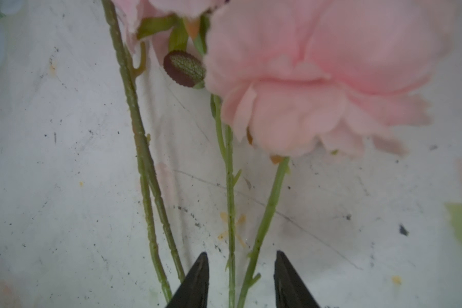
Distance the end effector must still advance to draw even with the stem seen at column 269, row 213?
23 mm
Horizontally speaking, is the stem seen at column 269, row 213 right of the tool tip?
yes
